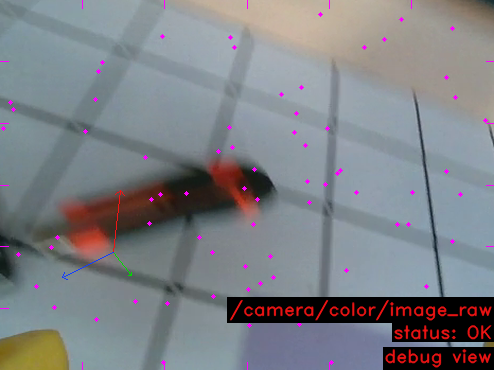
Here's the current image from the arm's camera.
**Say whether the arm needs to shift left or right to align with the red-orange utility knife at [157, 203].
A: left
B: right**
A

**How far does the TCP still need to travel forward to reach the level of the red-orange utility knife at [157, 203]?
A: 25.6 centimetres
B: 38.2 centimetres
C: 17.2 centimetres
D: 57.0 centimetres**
C

